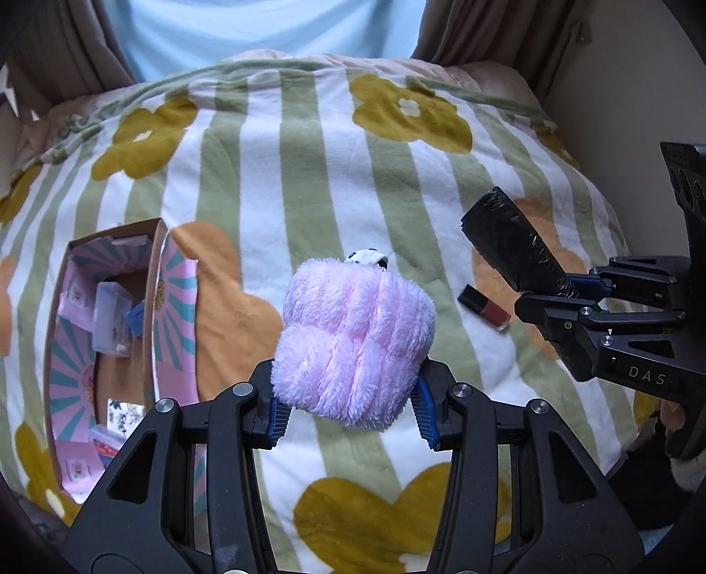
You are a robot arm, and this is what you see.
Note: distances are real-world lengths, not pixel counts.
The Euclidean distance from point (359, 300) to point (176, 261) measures 268 millimetres.
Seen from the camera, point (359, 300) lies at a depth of 87 millimetres.
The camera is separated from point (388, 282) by 92 millimetres.
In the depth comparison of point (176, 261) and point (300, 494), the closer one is point (300, 494).
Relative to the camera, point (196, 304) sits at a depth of 281 millimetres.
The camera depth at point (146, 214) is 305 millimetres.
